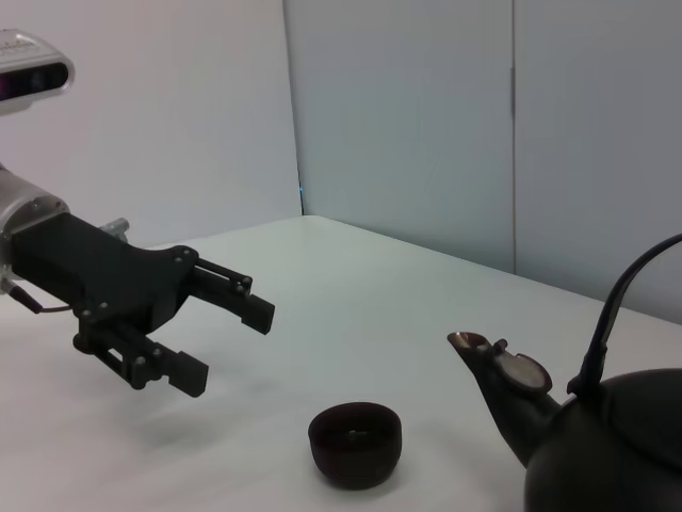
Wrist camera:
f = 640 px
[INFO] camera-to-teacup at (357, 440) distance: 37.1 cm
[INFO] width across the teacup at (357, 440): 4.9 cm
